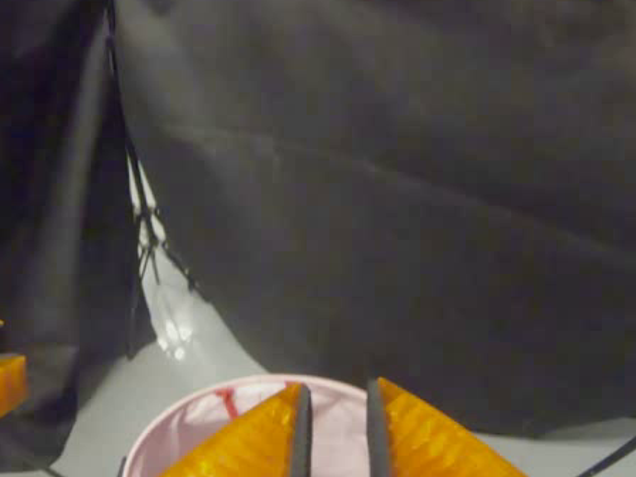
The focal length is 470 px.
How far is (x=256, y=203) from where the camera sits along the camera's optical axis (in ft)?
2.668

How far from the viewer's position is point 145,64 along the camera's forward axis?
71.5 centimetres

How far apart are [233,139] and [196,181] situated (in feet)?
0.502

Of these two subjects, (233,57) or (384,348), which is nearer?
(233,57)

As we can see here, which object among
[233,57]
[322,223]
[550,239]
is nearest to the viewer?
[550,239]

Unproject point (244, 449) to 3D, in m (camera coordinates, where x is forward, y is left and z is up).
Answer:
(0.103, 0.019, -0.062)

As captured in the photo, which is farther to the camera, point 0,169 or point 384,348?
point 384,348

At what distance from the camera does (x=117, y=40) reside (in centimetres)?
70.1

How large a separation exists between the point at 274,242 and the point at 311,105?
1.032 ft

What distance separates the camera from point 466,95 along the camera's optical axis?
531 mm

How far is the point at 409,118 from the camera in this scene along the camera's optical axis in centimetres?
59.0

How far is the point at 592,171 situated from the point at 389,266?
378 mm

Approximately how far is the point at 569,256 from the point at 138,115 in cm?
80.7

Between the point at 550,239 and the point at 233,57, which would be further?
the point at 233,57

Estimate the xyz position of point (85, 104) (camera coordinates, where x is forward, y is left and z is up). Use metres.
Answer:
(0.728, 0.438, 0.275)

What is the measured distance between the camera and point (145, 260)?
3.512ft

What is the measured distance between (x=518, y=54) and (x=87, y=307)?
102.5 cm

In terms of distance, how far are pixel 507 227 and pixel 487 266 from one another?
0.286 feet

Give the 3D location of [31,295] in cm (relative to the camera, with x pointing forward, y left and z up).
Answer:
(84.8, 63.3, -15.6)

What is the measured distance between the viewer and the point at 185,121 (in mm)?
761

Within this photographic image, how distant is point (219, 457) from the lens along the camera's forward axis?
0.099 m

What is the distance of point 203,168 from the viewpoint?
0.818 m

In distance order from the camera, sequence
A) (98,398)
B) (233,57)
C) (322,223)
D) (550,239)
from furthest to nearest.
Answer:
(98,398)
(322,223)
(233,57)
(550,239)
